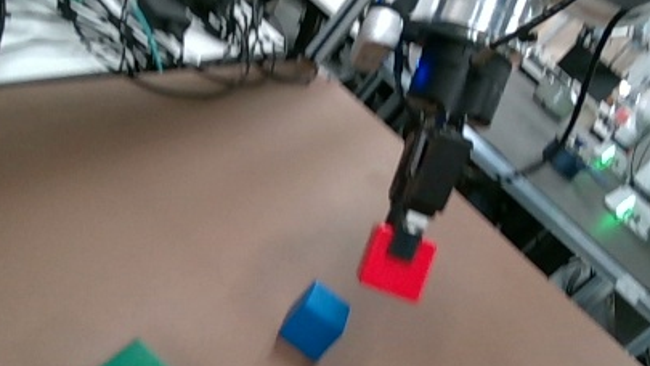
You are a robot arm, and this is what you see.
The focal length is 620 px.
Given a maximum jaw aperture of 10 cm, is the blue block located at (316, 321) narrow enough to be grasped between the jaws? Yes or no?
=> Yes.
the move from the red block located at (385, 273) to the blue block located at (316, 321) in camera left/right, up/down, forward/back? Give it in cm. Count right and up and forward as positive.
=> (-6.4, -5.7, 6.6)
